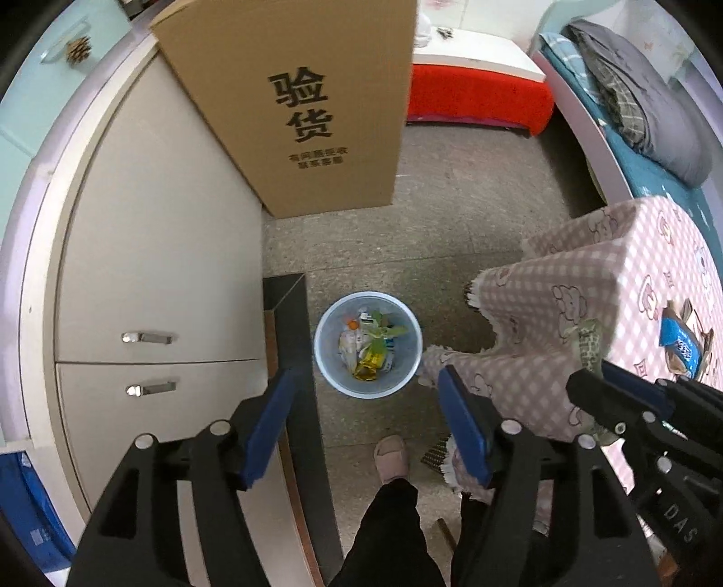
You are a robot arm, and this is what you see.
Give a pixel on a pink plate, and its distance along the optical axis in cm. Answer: I can't see the pink plate here.
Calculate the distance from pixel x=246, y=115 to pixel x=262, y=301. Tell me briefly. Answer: Around 57.0 cm, point to point.
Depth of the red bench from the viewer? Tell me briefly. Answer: Depth: 78.7 cm.
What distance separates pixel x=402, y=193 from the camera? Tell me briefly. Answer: It's roughly 95.6 cm from the lens.
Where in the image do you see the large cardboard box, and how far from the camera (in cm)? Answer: x=312, y=100, 45.0 cm
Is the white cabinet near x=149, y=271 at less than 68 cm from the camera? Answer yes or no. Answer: yes
